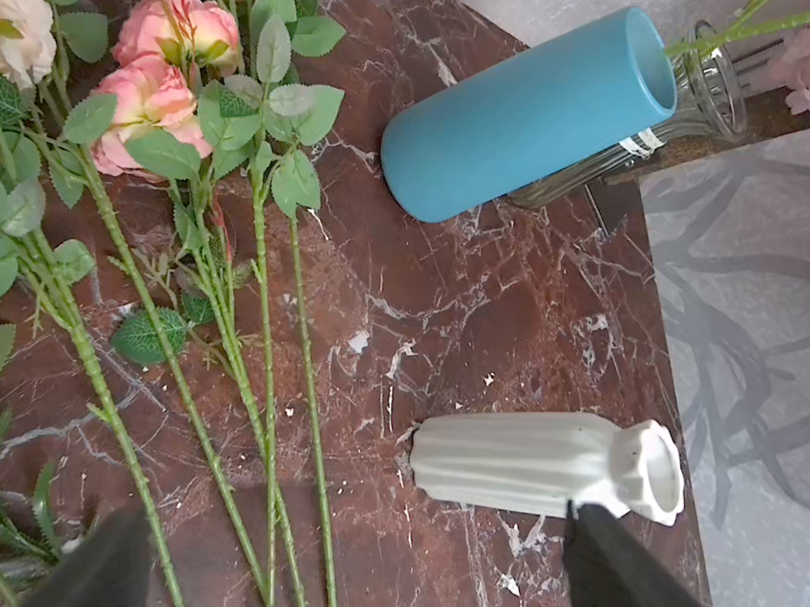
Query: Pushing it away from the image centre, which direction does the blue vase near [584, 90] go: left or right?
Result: Right.
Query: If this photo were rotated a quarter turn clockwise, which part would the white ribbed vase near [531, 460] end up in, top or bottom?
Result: Bottom.
